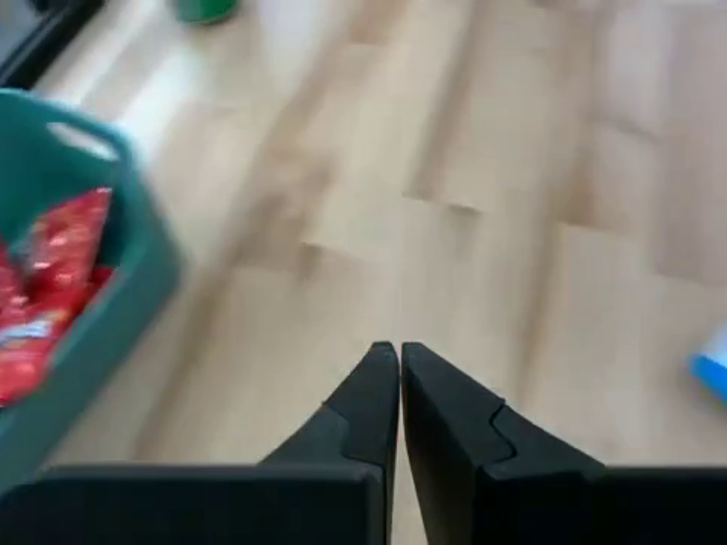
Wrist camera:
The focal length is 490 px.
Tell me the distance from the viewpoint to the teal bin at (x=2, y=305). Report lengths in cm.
About 24.7 cm.
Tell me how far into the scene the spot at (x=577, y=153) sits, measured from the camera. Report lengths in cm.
About 28.5 cm.
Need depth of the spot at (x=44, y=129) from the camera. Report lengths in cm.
About 26.3 cm.
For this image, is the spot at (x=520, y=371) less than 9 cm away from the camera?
No.
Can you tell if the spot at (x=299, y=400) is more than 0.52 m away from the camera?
No.
